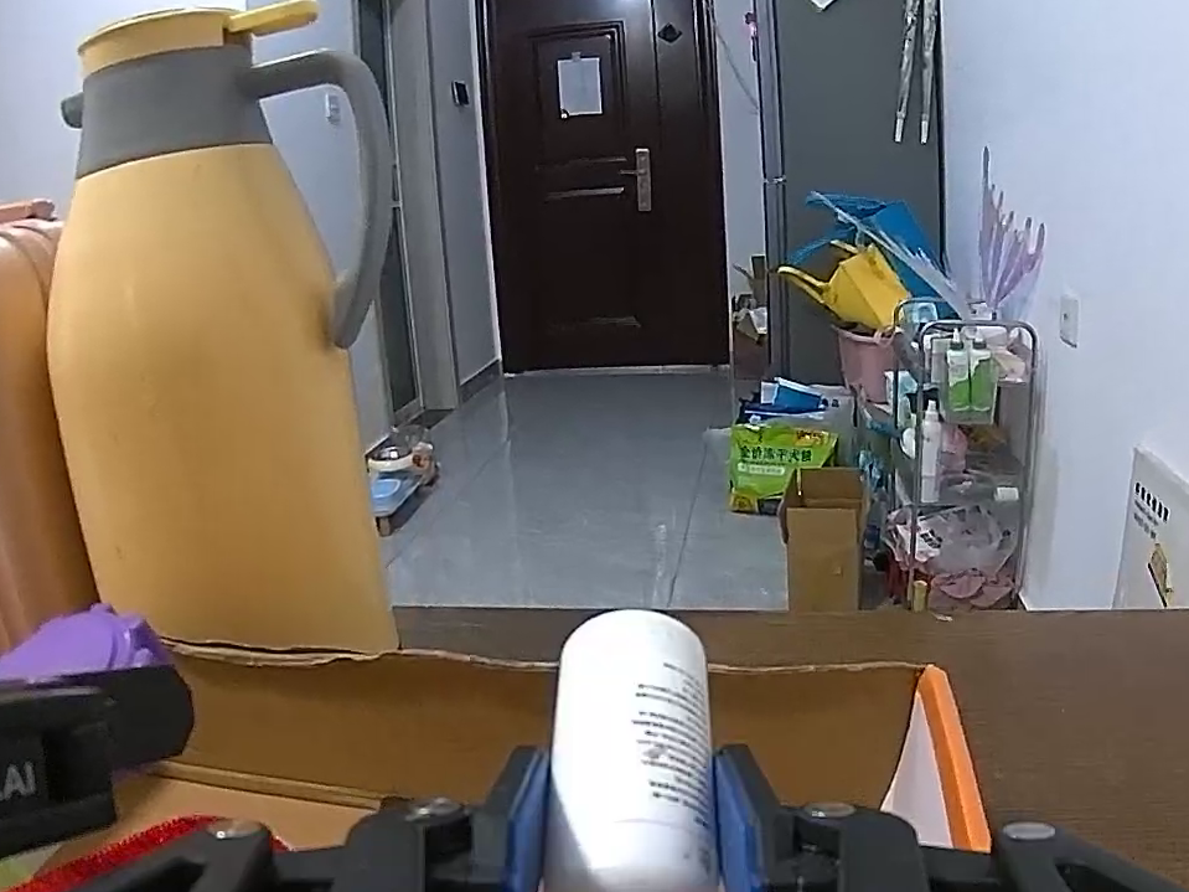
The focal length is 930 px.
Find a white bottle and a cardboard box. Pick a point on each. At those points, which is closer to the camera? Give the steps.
White bottle: at (631, 845), depth ≈ 12.7 cm
Cardboard box: at (825, 509), depth ≈ 195.3 cm
Comparison: 12.7 < 195.3
Answer: white bottle
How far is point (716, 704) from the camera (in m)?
0.285
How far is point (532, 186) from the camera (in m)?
4.207
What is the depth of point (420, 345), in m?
3.815
